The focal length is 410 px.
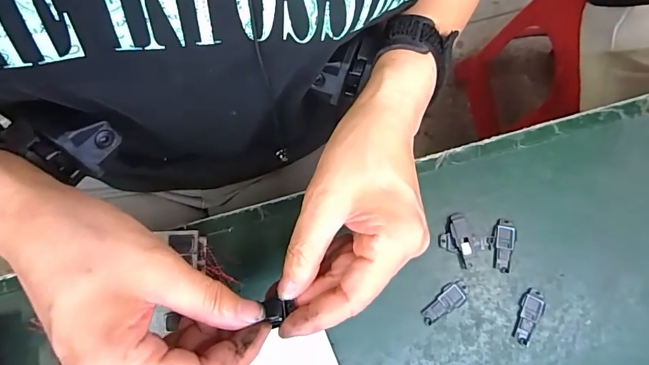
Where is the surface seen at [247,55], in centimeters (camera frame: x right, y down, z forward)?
(-4.1, -6.8, 21.6)

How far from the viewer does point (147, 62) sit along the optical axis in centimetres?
20.5

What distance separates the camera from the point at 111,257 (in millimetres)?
182

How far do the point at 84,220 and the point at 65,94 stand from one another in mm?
73

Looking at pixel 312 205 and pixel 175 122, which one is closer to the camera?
pixel 312 205

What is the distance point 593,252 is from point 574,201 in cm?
4.2

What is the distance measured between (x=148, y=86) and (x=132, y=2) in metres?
0.051

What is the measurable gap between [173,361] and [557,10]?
88.9 cm

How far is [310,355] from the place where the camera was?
28.4 centimetres

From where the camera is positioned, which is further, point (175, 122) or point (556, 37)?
point (556, 37)

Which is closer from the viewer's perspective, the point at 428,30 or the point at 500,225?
the point at 428,30

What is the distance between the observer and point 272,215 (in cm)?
31.3

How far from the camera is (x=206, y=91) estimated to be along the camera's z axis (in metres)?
0.237

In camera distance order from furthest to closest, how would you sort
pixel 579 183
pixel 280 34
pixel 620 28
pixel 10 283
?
1. pixel 620 28
2. pixel 579 183
3. pixel 10 283
4. pixel 280 34

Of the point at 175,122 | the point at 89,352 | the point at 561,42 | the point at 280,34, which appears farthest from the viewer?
the point at 561,42

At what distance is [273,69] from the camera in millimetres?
228

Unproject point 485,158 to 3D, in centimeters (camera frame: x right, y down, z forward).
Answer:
(12.9, -1.9, 32.7)

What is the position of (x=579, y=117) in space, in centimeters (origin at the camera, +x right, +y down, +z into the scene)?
(21.3, -5.4, 33.8)

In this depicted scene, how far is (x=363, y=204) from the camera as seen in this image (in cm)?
21.2

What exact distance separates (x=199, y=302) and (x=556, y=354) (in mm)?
258

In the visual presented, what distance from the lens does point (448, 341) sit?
29.5cm

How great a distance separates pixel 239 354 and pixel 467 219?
0.196 m

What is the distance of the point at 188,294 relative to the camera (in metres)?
0.199
